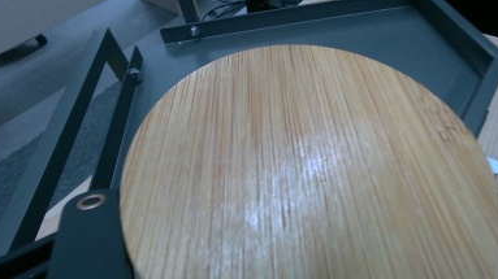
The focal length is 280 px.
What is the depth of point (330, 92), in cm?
8.2
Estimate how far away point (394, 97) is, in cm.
7.9
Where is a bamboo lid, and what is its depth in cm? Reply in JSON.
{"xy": [308, 168], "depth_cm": 6.7}
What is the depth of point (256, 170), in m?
0.07
